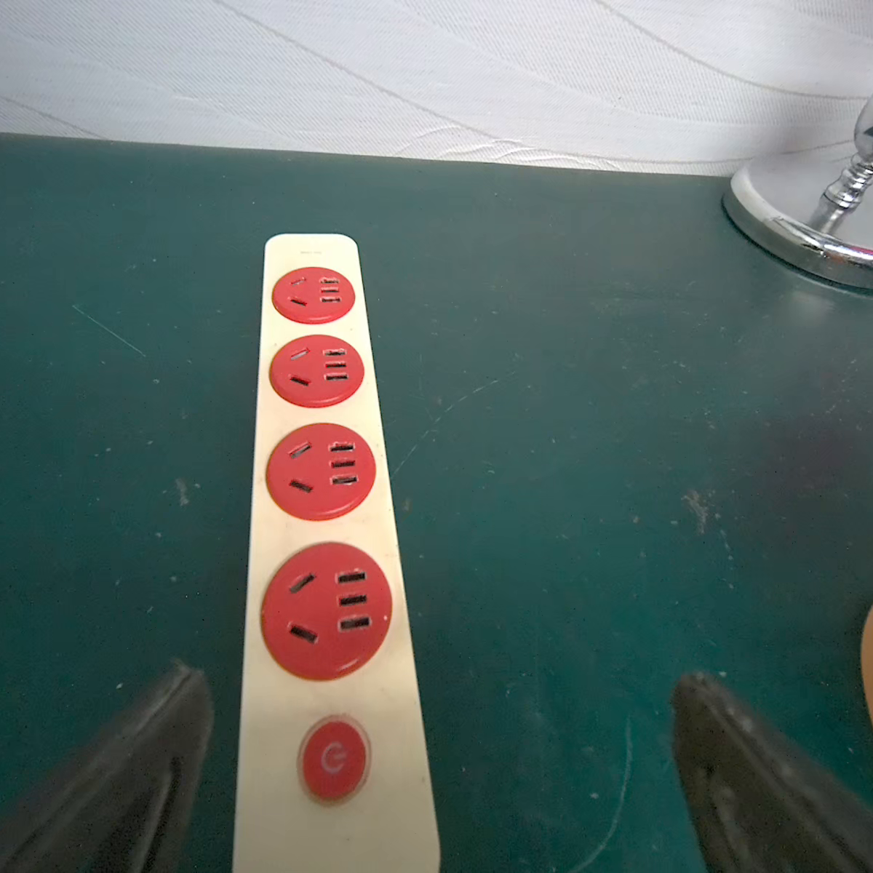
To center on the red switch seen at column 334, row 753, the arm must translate left.
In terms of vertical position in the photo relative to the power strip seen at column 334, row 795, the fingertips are further up.
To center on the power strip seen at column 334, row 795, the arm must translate left.
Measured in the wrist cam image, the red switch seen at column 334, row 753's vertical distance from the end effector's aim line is 27 millimeters down.
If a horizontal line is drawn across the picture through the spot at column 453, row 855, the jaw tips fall above it.
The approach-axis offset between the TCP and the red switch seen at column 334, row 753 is 7 millimeters.
